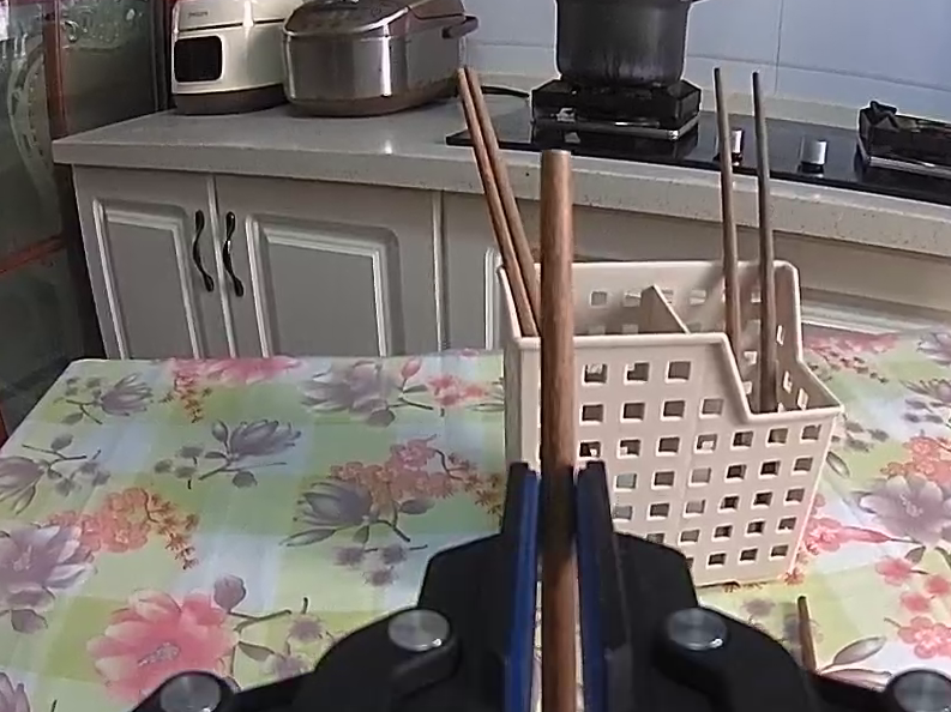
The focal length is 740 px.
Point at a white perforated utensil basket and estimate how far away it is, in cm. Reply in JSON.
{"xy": [711, 477], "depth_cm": 31.7}
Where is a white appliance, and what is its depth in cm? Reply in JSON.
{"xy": [224, 38], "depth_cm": 114.4}
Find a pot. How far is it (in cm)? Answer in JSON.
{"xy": [618, 23], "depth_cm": 94.7}
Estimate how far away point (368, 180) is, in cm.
88.1
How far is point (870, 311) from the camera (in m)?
0.768
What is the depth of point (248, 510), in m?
0.393
